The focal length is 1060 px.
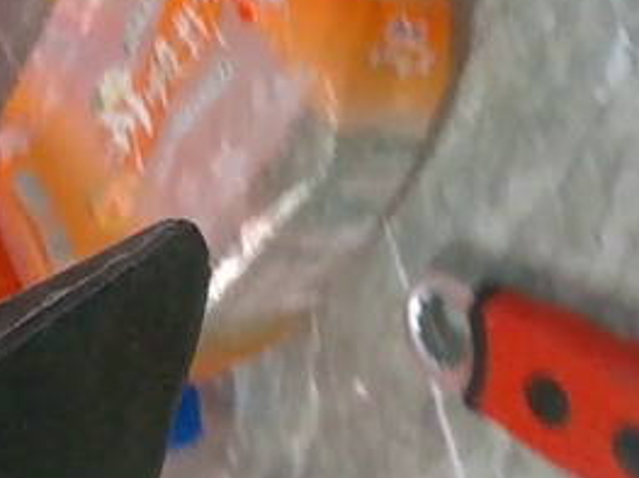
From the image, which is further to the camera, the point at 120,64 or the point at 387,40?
the point at 120,64

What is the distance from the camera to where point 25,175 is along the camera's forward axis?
334 mm

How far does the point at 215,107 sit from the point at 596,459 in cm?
12.6

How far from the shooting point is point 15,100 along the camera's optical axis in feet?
1.13

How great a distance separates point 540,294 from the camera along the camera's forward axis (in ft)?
0.84

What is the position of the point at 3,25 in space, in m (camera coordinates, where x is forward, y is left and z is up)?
(0.493, 0.137, 0.096)

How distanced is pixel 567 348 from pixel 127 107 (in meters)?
0.14

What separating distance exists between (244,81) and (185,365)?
0.12 m

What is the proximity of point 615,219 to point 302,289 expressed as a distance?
9.4 cm

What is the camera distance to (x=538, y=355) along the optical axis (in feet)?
0.79

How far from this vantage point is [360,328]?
31.7 centimetres

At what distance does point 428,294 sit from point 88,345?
0.17 metres

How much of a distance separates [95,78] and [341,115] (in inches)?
4.01

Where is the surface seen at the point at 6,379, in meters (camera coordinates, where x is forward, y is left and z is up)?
(0.103, 0.027, -0.012)

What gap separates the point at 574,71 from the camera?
0.23m

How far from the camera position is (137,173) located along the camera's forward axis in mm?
300

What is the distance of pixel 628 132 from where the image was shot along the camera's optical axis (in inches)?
8.83

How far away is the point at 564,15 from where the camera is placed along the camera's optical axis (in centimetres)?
23.3

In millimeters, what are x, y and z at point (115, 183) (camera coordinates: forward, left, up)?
(307, 54, 16)
